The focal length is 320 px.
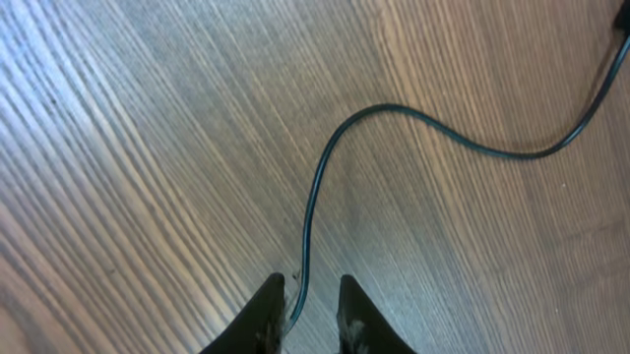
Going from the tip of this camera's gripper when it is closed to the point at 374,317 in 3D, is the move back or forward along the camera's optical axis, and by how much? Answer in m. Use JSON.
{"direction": "back", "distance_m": 0.028}

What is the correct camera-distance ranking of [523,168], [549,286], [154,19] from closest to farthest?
[154,19] < [523,168] < [549,286]

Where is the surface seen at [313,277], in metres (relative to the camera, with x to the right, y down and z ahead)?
(-0.002, 0.058, 0.187)

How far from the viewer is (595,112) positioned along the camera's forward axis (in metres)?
0.17

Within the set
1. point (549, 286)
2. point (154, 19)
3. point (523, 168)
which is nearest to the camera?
point (154, 19)

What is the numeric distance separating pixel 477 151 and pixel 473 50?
2.06 inches

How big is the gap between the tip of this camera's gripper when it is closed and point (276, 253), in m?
0.09

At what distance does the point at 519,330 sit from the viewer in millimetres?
212

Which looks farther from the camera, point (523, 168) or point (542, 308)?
point (542, 308)

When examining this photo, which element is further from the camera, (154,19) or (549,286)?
(549,286)

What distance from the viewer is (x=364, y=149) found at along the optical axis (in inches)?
6.58

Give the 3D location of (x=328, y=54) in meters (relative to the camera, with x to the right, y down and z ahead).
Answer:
(0.006, -0.059, 0.152)

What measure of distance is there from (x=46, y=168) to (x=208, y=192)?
0.260 ft

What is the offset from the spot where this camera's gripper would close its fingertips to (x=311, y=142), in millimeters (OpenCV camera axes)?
(-1, -52, 68)

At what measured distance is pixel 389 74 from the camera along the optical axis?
0.16 m

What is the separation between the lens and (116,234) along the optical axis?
170 mm

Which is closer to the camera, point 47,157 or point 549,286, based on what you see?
point 47,157

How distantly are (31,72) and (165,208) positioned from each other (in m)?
0.09

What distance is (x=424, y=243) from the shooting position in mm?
186

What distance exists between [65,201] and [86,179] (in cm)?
1.7

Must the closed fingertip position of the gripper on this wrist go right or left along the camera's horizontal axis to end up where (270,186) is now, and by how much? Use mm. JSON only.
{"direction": "left", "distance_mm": 23}

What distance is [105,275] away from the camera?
0.18 m

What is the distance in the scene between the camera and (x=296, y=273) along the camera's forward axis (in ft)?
0.61

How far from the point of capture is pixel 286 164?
0.545 feet

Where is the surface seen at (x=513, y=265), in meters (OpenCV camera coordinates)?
(0.122, 0.054, 0.196)

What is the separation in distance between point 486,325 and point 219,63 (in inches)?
8.92

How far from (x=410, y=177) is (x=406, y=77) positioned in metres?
0.05
